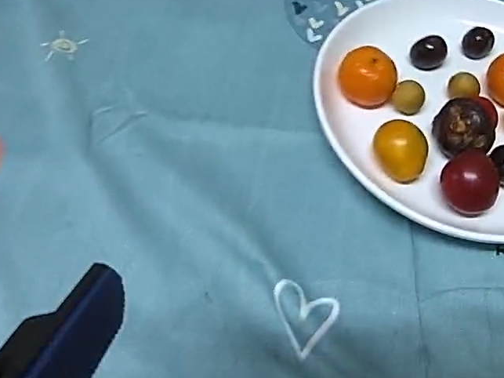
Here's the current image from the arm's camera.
Where would the white plate at [392, 22] land, top or bottom, once the image is given a quarter-turn counterclockwise?
a: top
b: bottom
-> a
Turning the image 90 degrees clockwise, in which half would the orange at [365, 71] land, bottom or top?
a: top
b: bottom
-> b
Imagine arms parked at each side of the frame. Which arm, right or left, would need to stretch more to reach the orange at [365, 71]?
a: left
b: right
-> a
